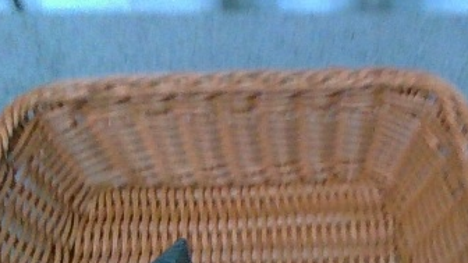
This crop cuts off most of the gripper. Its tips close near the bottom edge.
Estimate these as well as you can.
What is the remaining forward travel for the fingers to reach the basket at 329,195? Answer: approx. 185 millimeters
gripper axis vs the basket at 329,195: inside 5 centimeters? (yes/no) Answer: no
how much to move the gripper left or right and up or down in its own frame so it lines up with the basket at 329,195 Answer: right: 4 millimeters; down: 126 millimeters
